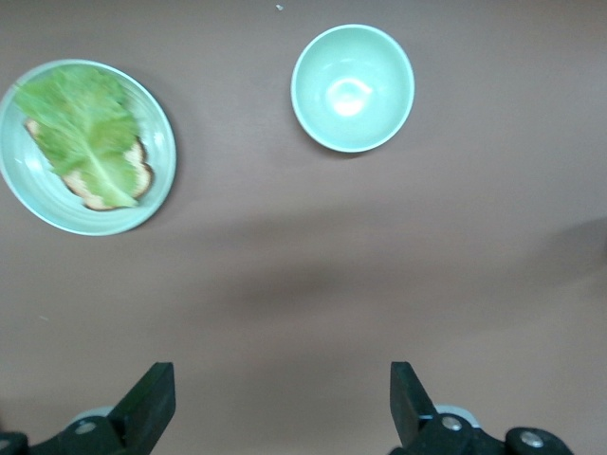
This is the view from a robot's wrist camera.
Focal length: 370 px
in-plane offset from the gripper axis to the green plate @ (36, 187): Left by 314 millimeters / up by 91 millimeters.
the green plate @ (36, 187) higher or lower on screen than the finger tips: Higher.
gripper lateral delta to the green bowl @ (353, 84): Right by 66 millimeters.
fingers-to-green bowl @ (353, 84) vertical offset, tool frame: Up by 213 millimeters.
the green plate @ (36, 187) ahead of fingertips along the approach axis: 281 millimeters.
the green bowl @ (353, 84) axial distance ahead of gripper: 295 millimeters.
